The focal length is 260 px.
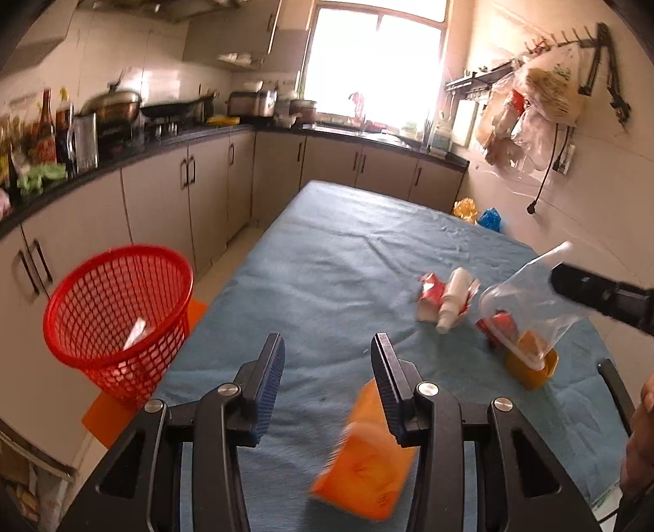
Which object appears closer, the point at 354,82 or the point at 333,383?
the point at 333,383

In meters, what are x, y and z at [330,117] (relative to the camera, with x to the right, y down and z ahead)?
(0.026, -1.262, 1.925)

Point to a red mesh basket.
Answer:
(120,312)

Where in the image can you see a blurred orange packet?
[364,455]

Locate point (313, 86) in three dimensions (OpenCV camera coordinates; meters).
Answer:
(-0.119, -1.557, 1.832)

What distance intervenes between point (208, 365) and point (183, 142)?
103.6 centimetres

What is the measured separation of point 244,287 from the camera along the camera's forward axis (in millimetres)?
264

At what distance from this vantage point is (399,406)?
0.07 meters

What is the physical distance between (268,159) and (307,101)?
0.59 m

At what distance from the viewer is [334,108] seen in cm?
190.5

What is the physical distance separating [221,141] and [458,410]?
142.5 cm

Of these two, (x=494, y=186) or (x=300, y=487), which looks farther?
(x=494, y=186)

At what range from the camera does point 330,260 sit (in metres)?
0.34

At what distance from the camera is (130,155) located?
1.946 ft

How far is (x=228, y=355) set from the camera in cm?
19.2

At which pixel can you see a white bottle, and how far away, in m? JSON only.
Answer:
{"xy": [447, 300], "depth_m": 0.268}

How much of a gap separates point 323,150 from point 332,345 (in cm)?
157.0

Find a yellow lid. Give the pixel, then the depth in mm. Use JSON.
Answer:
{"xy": [530, 363], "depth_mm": 194}

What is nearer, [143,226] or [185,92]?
[143,226]

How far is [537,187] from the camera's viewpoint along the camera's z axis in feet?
2.38

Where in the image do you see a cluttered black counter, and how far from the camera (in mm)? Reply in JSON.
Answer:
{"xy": [162, 145], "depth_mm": 735}

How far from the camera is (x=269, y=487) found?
0.11 meters
